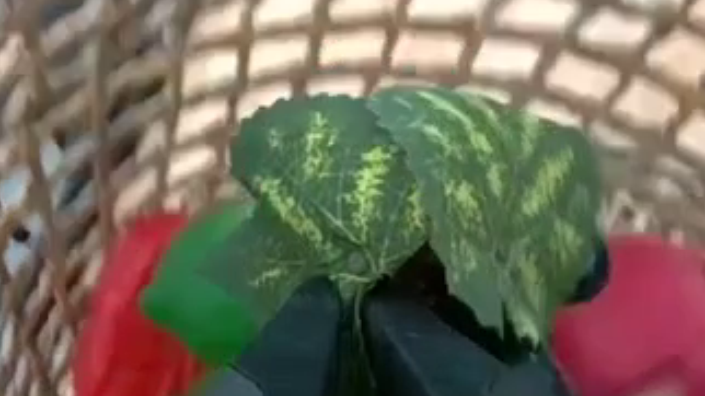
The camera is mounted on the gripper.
true distance point 445,75 to the green leaves at 333,206: 7.0 in
point 18,241 observed depth: 8.7 in
the green leaves at 333,206 camera distance: 3.9 in
farther from viewpoint point 353,368 vs point 445,75: Point 445,75
farther target (point 504,335, point 530,27): Point 530,27
straight-line distance point 504,335 to point 143,42: 5.8 in
